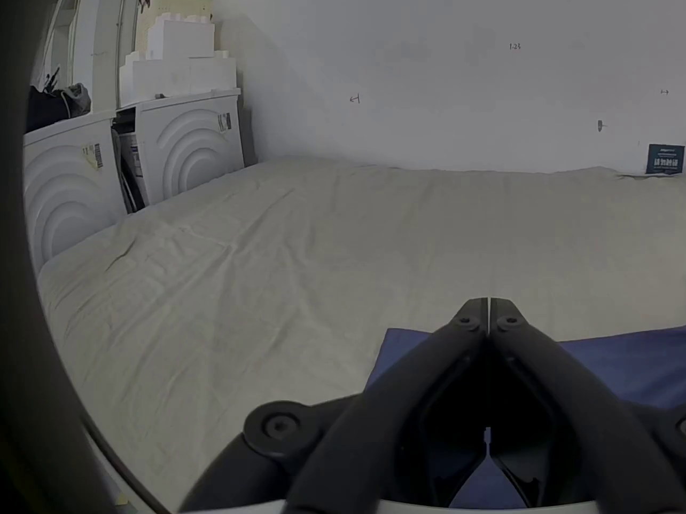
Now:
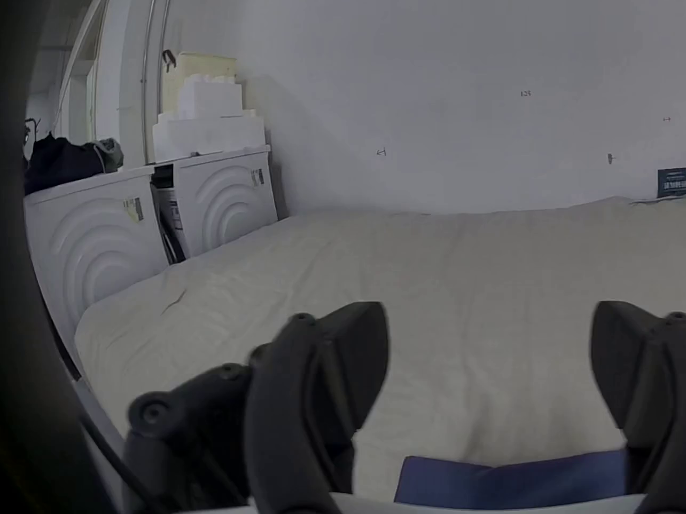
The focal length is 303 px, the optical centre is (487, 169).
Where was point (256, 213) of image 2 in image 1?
[221, 160]
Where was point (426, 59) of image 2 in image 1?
[410, 2]
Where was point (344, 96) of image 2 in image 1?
[320, 38]
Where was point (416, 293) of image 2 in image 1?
[367, 255]
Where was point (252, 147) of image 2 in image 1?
[221, 90]
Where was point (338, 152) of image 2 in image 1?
[310, 98]
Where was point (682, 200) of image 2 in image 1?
[672, 179]
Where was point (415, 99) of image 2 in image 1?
[395, 43]
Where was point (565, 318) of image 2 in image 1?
[534, 301]
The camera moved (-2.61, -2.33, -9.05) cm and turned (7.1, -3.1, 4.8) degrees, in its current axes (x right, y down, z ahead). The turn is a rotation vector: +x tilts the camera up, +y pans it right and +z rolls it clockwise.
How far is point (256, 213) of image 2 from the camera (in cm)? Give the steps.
In image 1: (221, 160)
Lens distortion: too large to triangulate
Depth ≈ 111.8 cm
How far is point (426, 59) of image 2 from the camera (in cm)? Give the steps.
In image 1: (410, 2)
Lens distortion: too large to triangulate
Depth ≈ 121.4 cm
